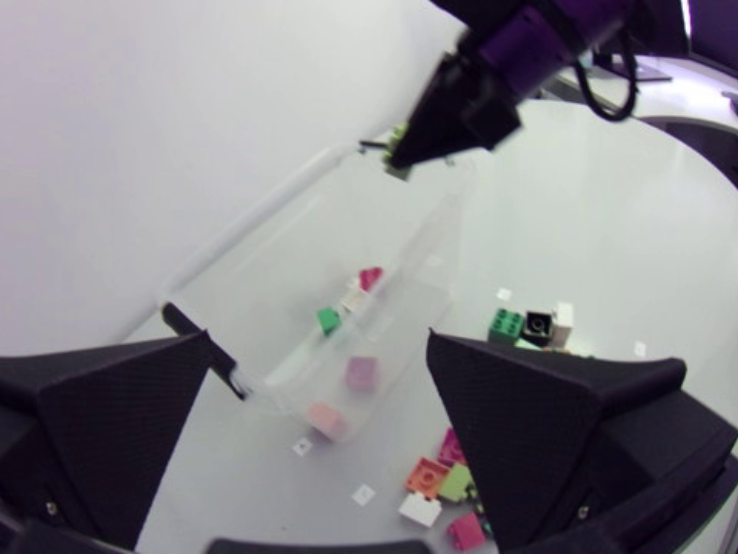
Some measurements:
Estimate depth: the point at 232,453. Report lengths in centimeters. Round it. 33 centimetres
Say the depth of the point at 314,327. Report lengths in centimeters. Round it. 44 centimetres
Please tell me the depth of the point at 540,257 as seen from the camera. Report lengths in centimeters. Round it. 44 centimetres
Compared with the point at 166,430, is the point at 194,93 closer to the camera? no
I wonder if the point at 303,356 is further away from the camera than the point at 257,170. no
